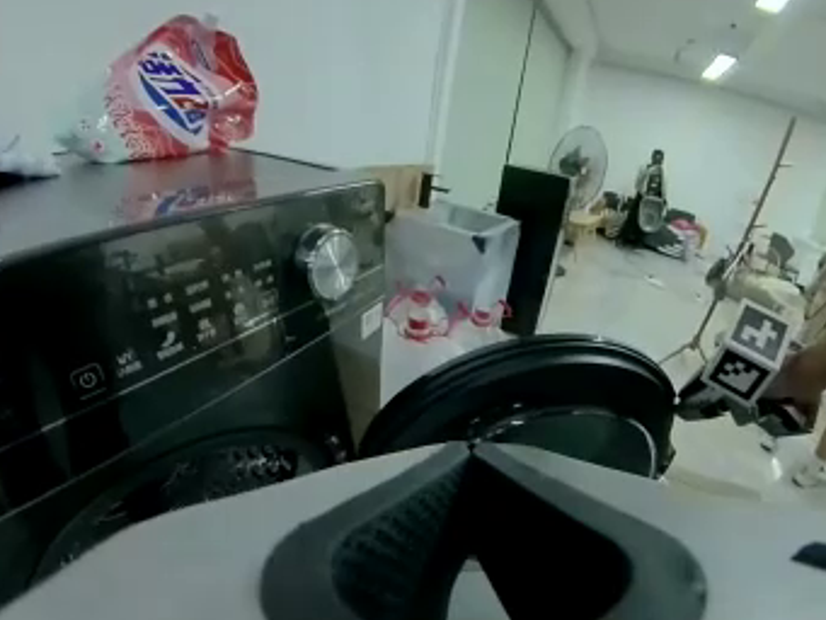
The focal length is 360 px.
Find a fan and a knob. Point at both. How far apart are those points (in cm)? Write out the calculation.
Fan: pixel (577, 158), depth ≈ 337.0 cm
Knob: pixel (330, 257), depth ≈ 30.3 cm
Gap across the image ≈ 155.8 cm
Depth gap = 337.0 - 30.3 = 306.7 cm
Straight-line distance = √(gap across the image² + depth gap²) = √(155.8² + 306.7²) = 344.0 cm
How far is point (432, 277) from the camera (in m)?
1.60
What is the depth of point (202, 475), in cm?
22.6
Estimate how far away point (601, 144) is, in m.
3.21
